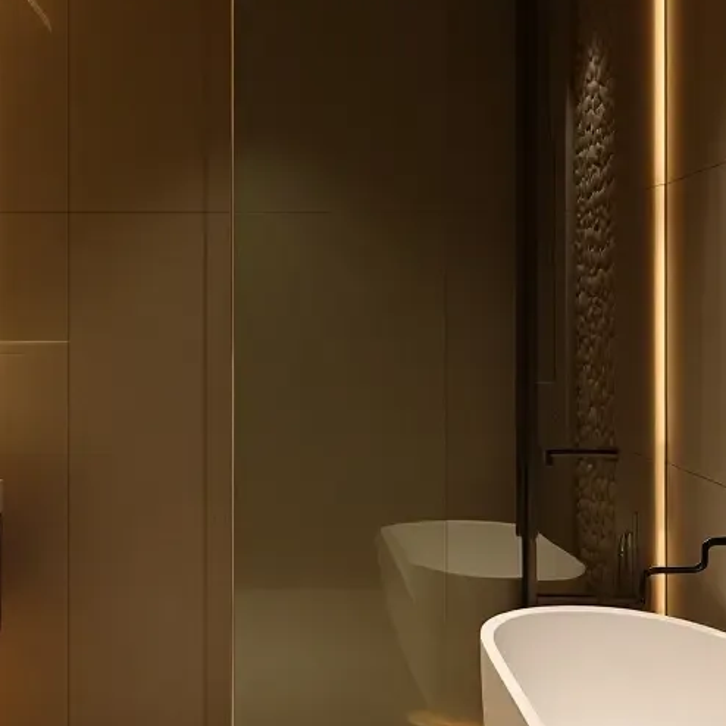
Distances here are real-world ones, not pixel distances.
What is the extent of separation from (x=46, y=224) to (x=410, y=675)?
1.77 m

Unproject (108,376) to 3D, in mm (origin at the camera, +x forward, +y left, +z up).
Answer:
(3590, 810, -44)

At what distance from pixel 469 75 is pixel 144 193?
3.46 ft

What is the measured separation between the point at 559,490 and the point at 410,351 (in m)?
0.68

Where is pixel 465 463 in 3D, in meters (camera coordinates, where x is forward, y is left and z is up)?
(3.47, -0.30, -0.30)

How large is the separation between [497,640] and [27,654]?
1.53 meters

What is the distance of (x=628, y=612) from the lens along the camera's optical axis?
3123mm

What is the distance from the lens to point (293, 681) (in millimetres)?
3329

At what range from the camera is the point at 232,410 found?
3468mm

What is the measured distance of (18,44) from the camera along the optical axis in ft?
11.5

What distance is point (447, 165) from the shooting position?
11.2 feet

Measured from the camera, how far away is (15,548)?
3.57 m

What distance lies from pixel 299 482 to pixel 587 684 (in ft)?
3.09

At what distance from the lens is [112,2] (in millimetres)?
3565

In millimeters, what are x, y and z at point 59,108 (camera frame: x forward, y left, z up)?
(3546, 955, 804)

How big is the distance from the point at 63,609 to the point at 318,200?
151 centimetres

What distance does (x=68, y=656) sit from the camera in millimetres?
3574

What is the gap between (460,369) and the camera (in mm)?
3443
